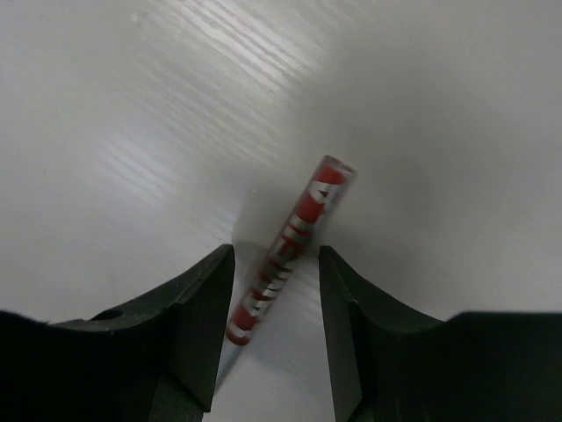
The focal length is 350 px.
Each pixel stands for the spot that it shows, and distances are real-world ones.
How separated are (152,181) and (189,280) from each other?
0.06 metres

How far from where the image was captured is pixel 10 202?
15.9cm

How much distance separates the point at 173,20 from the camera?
0.13 m

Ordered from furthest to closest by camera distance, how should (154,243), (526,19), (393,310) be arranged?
1. (154,243)
2. (526,19)
3. (393,310)

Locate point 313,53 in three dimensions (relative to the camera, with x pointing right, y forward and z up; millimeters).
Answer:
(9, 125, 57)

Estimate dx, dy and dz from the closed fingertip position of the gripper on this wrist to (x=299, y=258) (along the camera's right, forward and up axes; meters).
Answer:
(0.011, 0.001, -0.003)

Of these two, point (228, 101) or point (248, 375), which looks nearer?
point (228, 101)

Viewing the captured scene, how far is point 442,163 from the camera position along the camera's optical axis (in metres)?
0.13

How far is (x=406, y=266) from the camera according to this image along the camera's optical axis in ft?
0.48

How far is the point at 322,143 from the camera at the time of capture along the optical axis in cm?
13.5

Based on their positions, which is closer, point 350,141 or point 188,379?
point 188,379

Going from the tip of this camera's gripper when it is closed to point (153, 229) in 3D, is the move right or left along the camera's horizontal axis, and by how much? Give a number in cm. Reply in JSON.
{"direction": "left", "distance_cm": 5.5}

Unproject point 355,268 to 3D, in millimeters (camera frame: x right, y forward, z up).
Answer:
(29, 150, -26)

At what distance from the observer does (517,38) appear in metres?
0.12

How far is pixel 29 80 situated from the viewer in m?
0.14

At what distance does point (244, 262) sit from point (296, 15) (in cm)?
10.1

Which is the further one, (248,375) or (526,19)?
(248,375)

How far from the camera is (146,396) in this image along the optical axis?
0.06 m

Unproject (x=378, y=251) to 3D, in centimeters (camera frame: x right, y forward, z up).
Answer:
(3.8, 14.6, -1.8)

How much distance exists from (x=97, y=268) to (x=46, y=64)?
0.09 m

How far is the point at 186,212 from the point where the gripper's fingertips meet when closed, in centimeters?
4.3

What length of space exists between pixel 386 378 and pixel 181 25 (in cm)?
13.2

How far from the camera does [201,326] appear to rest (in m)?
0.10

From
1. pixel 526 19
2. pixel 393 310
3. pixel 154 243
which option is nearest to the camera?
pixel 393 310

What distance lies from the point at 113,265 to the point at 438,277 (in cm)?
14.9

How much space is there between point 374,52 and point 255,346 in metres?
0.14

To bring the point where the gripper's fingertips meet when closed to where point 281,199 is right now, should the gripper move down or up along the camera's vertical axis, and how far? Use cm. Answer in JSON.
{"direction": "up", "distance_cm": 2.3}
